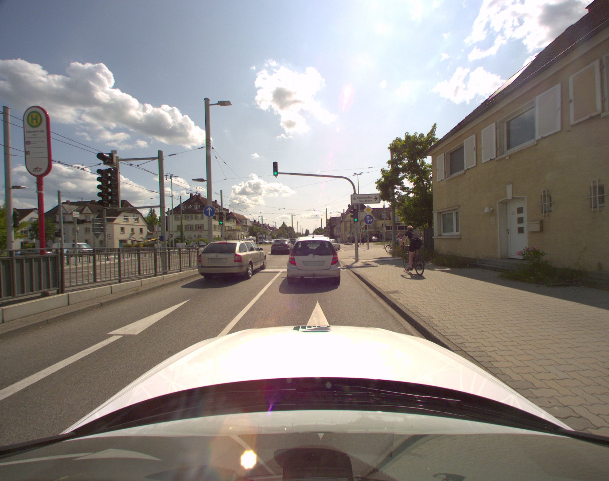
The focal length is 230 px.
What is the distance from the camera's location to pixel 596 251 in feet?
18.9

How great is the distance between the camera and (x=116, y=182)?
8.05 m

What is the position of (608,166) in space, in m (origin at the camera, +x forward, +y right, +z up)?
(5.47, 7.19, 1.71)

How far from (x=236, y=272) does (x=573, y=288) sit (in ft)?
28.3

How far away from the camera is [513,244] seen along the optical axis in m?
8.40

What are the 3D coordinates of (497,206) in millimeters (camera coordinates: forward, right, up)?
(8650, 7166, 1214)

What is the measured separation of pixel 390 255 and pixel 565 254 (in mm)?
9847

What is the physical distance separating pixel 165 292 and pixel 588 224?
11.5 metres

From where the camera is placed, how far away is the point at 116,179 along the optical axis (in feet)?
26.3

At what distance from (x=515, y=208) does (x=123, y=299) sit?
1267cm

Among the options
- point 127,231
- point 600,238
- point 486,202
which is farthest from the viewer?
point 127,231

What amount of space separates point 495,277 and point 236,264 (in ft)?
26.1

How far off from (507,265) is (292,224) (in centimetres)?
6291

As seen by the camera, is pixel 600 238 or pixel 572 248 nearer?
pixel 600 238

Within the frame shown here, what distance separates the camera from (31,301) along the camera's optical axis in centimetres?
424

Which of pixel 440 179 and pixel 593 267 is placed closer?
pixel 593 267

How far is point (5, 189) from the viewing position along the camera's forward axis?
12.1 metres

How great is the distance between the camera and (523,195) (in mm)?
7599

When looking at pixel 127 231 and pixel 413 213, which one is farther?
pixel 127 231

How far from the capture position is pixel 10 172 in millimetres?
12342

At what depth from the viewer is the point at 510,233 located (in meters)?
8.53

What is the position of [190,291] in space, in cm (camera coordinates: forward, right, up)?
(664, -344, -149)

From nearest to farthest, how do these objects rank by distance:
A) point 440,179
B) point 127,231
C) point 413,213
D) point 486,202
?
1. point 486,202
2. point 440,179
3. point 413,213
4. point 127,231
